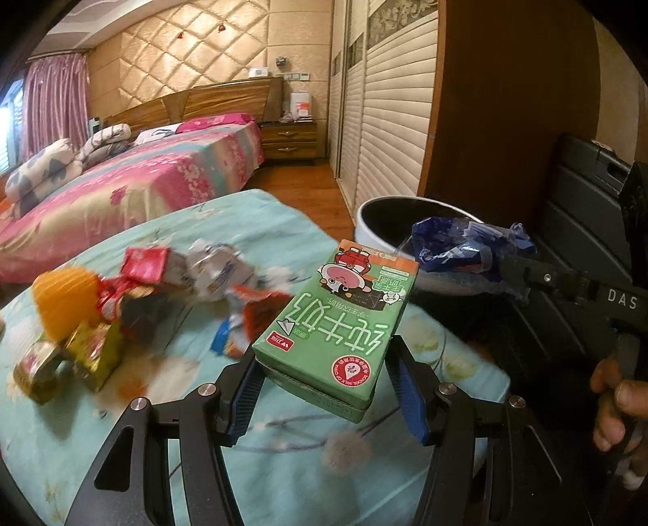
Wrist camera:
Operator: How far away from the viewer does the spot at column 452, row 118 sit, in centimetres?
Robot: 36.2 cm
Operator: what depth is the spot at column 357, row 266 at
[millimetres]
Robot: 124 mm
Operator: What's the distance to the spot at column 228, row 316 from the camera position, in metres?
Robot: 0.205 m
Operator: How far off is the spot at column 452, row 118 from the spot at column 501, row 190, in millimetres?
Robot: 202 mm
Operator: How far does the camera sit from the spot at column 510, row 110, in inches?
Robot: 12.9 in
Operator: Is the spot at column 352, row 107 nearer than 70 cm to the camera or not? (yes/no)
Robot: No
